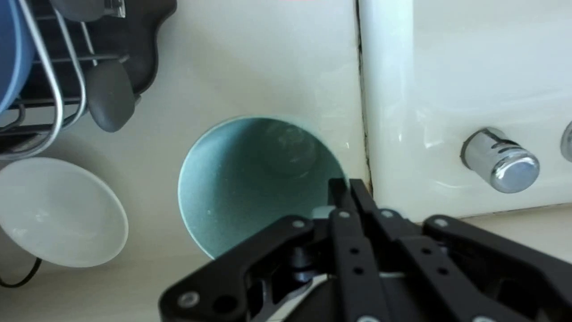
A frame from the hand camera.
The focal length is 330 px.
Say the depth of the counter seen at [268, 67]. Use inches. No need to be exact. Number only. 12
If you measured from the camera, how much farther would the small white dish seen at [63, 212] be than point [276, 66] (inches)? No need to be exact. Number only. 2
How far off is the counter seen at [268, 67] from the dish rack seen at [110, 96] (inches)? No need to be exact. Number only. 6
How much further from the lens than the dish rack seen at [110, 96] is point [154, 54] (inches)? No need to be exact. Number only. 3
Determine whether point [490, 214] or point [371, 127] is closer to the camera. point [371, 127]
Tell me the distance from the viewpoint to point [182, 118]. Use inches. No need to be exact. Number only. 13
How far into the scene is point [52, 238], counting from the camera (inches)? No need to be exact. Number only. 15
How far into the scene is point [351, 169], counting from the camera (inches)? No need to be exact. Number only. 14
